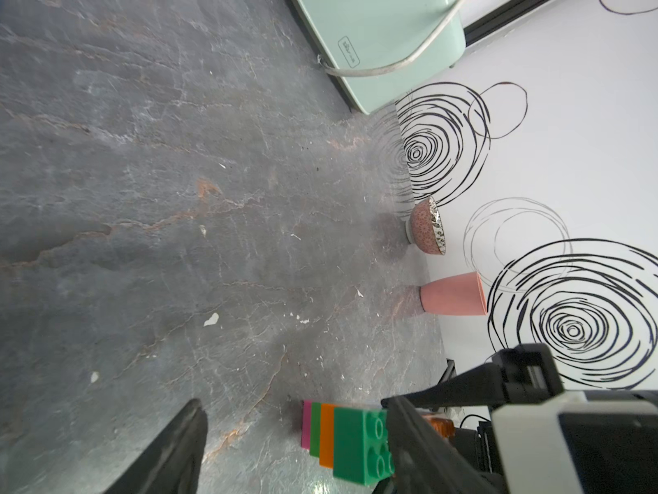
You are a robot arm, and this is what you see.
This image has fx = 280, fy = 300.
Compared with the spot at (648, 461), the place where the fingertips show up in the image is higher.
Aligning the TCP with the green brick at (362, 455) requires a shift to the right.
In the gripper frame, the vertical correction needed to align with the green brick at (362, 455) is 7 centimeters down.
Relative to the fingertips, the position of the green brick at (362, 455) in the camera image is lower.
